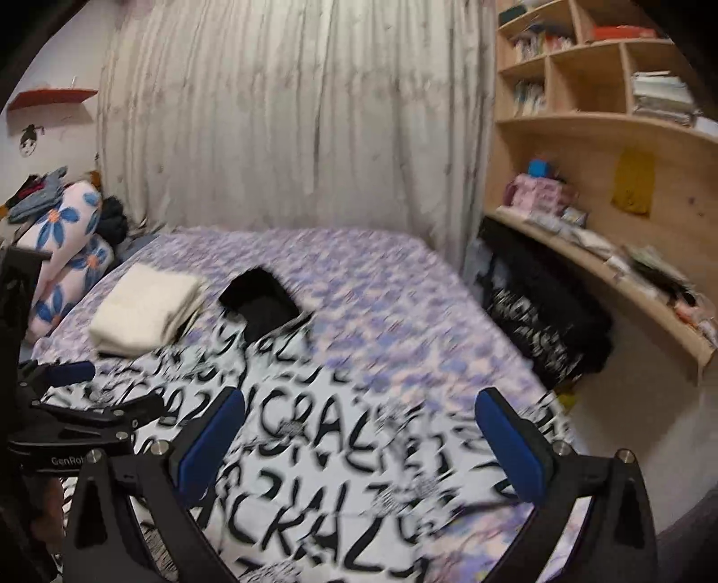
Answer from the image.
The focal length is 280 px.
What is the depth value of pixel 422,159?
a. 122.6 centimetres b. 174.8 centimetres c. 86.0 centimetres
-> a.
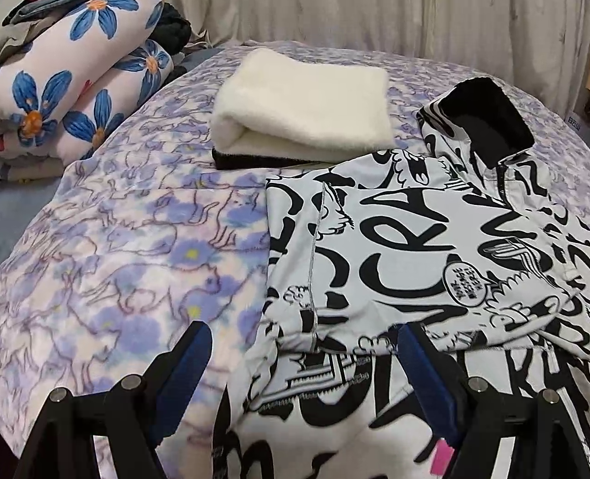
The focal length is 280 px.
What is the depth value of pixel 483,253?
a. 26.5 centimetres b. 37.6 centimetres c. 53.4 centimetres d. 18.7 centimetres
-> a.
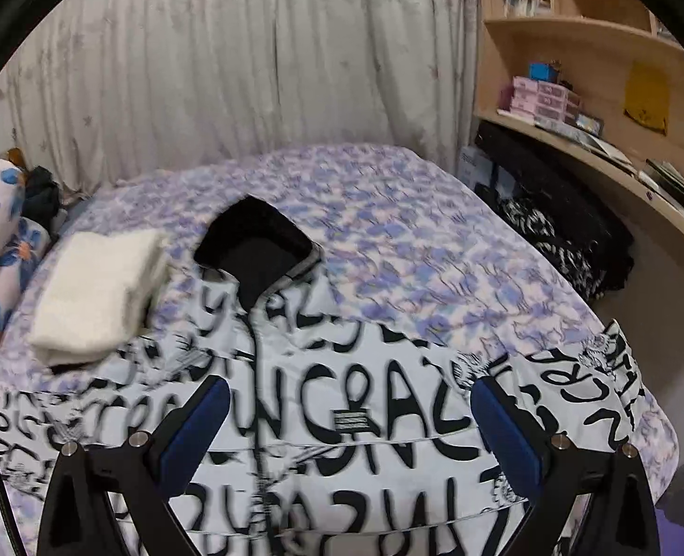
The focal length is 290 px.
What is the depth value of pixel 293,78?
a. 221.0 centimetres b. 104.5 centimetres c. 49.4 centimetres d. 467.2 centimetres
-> b.
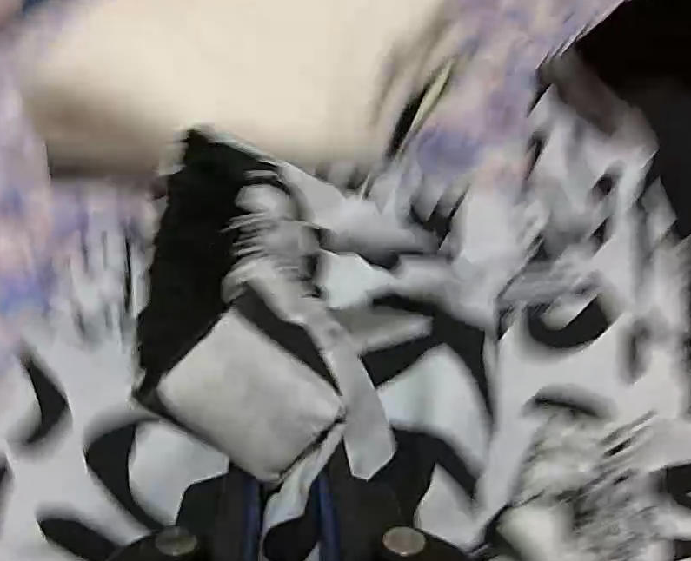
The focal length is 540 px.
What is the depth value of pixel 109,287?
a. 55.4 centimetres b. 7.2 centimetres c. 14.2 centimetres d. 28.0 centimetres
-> d.
